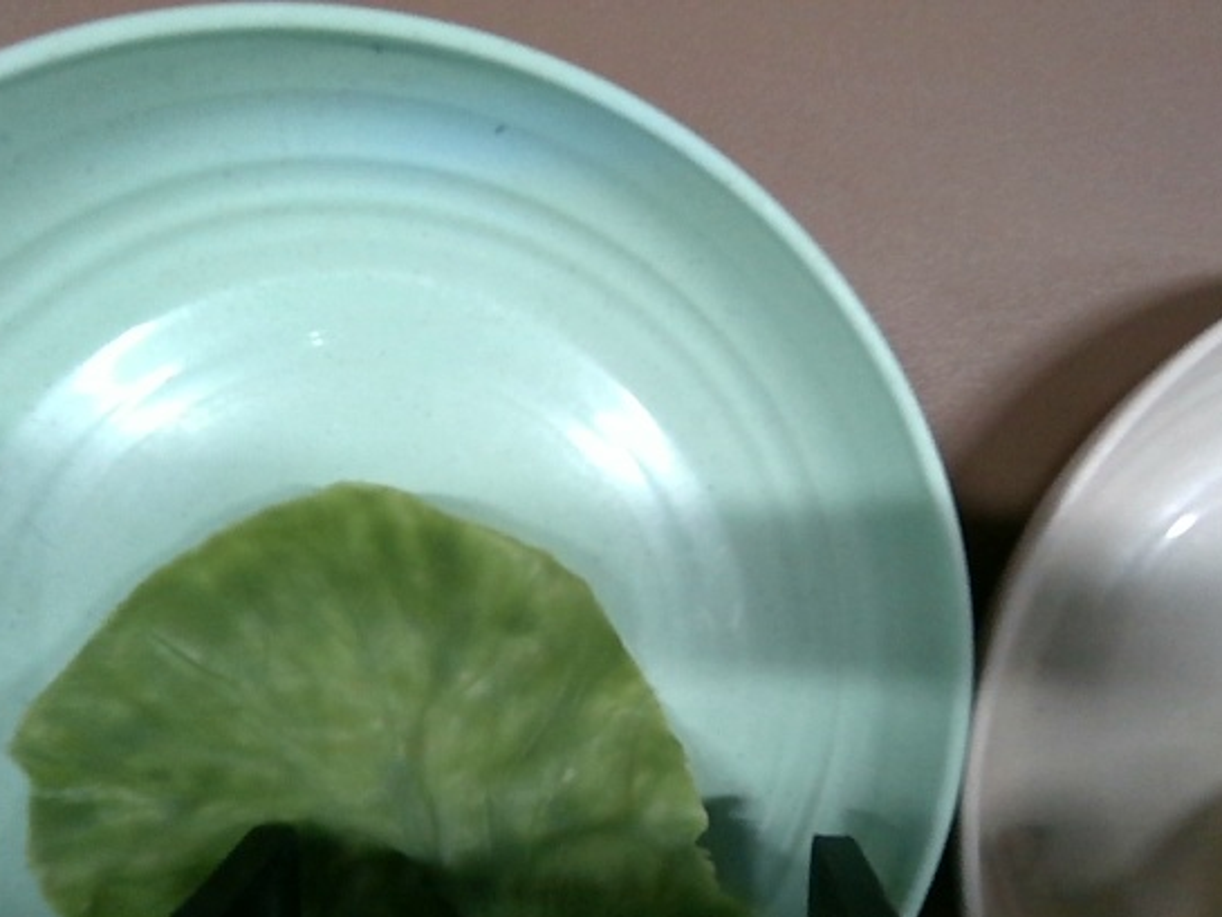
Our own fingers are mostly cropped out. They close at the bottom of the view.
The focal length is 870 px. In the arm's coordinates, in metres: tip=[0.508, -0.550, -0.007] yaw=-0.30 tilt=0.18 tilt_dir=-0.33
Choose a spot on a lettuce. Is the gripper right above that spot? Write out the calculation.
Lettuce: at (366, 671)
Where the gripper would land: (555, 876)
Gap right in the picture ~ -0.031 m
Gap up in the picture ~ 0.045 m
Picture right, in the arm's axes = (cos(yaw), sin(yaw)) = (cos(-0.30), sin(-0.30)) = (0.955, -0.296)
Picture up, in the arm's axes = (-sin(yaw), cos(yaw)) = (0.296, 0.955)
Move = gap right * picture right + gap up * picture up = -0.031 * (0.955, -0.296) + 0.045 * (0.296, 0.955) = (-0.016, 0.052) m
Target = tip + move = (0.508, -0.550) + (-0.016, 0.052) = (0.492, -0.498) m
Distance to move = sqrt((-0.016)**2 + 0.052**2) = 0.054 m
Lined up (within 0.02 m)? 0.054 >= 0.02, so no
